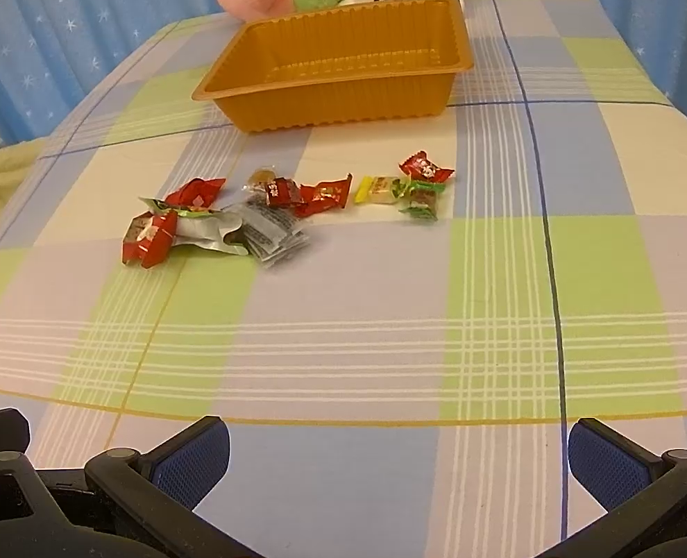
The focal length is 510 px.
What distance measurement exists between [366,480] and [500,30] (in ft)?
1.969

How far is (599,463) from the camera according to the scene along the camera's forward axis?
0.346ft

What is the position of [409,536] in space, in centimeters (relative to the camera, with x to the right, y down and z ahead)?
(3.3, 13.6, 24.9)

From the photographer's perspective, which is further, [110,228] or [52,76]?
[52,76]

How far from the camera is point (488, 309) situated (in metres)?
0.336

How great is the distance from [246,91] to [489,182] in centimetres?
24.2

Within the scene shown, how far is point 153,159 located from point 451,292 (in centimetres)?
38.8

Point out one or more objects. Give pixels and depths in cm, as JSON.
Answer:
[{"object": "empty orange plastic tray", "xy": [330, 98], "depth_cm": 48.3}, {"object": "checked cloth", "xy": [372, 318], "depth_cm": 35.1}, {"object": "grey striped packet", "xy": [268, 233], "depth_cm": 39.7}]

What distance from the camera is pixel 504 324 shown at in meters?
0.325

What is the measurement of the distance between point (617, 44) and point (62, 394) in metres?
0.725

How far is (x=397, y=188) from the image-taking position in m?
0.420

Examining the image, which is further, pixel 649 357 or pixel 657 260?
pixel 657 260

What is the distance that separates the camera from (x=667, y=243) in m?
0.338

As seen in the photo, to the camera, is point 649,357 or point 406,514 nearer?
point 406,514

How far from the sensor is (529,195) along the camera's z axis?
401 millimetres

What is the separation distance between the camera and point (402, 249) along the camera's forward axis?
389mm

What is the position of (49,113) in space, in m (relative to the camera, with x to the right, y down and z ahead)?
(-0.813, -0.453, 1.207)

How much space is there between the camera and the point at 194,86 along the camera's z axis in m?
0.667
